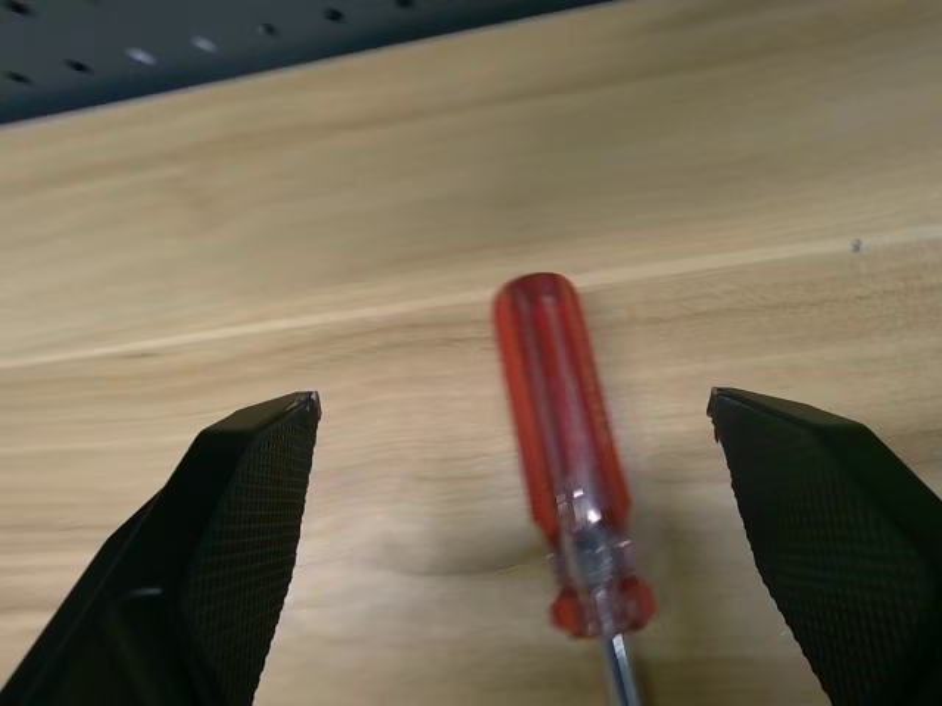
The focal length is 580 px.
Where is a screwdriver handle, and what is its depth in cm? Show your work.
Location: (568, 443)
Edges: (528, 275), (608, 632)
Size in pixels = √((608 - 528)² + (632 - 275)²) = 366 px
True size ≈ 8.9 cm
Distance from the camera = focal length · true size / size in pixels = 580 · 8.9 / 366 = 14.1 cm
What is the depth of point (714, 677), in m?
0.12
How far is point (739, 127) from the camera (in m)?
0.17
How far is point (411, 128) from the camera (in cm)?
19.6
